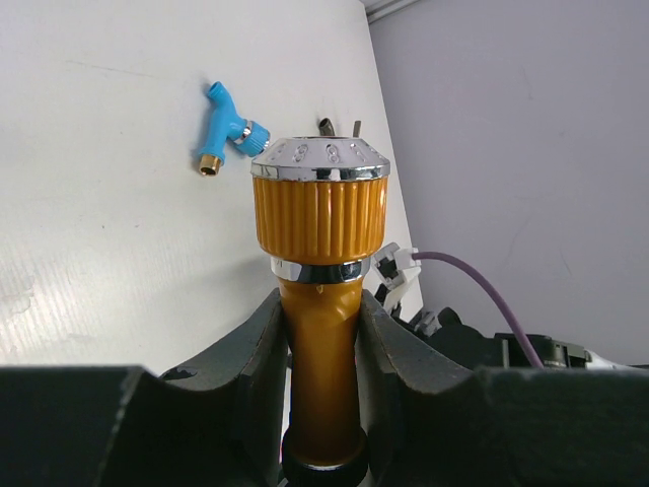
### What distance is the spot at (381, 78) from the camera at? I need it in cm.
94.4cm

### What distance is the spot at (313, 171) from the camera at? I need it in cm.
10.1cm

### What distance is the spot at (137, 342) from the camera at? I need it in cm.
33.8cm

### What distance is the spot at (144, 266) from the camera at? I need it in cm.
35.2cm

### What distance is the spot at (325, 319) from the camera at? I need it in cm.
11.5cm

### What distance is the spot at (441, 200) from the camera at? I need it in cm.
93.1cm

